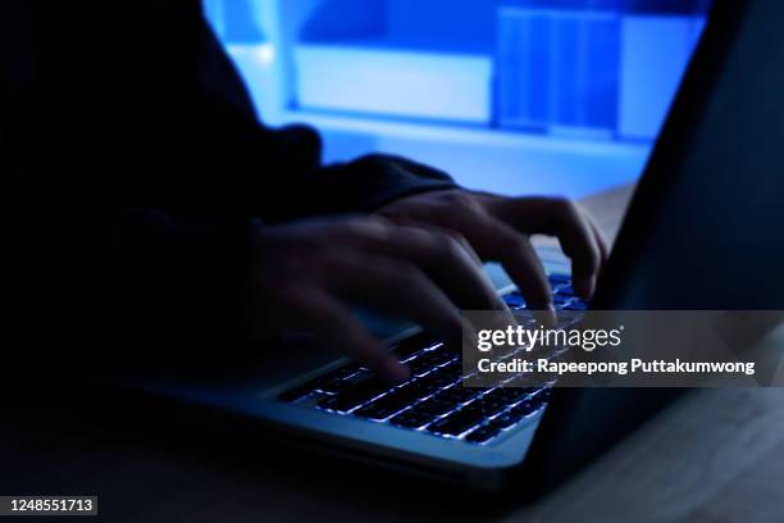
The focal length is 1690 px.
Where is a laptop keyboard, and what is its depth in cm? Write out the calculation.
Position in the image: (432, 387)
Edges: (281, 400), (586, 305)
Apparent size = √((586 - 281)² + (400 - 305)²) = 319 px
Actual size ≈ 21.0 cm
Depth = focal length × actual size / apparent size = 1690 × 21.0 / 319 = 111.3 cm
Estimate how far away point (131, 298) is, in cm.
119.7
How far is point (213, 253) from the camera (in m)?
1.167
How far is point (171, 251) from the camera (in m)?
1.192
